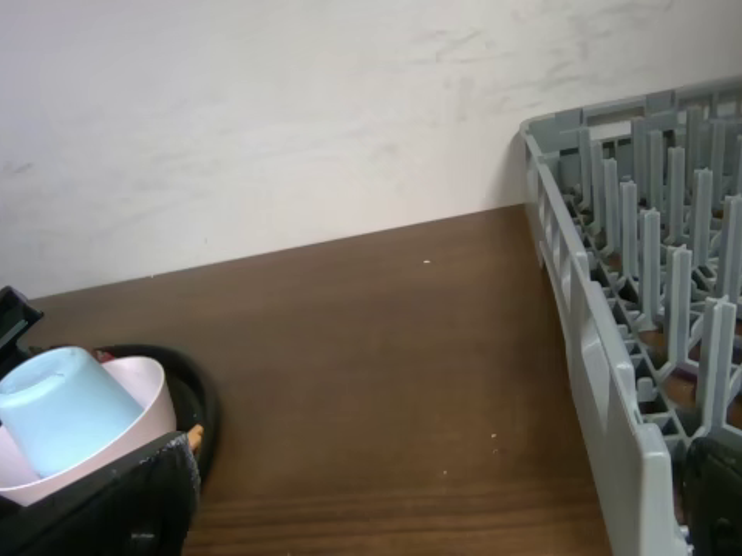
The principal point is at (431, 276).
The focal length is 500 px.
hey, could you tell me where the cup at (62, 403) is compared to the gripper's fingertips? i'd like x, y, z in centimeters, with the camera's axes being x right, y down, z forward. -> [-24.0, 4.9, 22.9]
